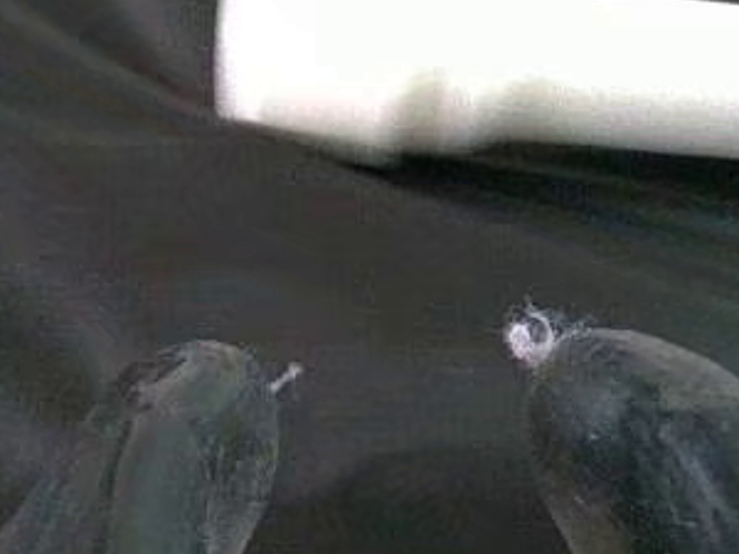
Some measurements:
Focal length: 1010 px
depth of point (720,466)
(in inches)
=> roughly 2.7 in
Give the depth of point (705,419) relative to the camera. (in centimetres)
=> roughly 7.2 cm
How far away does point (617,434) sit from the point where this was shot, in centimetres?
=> roughly 7.3 cm
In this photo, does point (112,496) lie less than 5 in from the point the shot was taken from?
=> yep
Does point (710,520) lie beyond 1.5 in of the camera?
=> yep
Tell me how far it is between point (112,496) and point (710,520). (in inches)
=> roughly 1.6 in
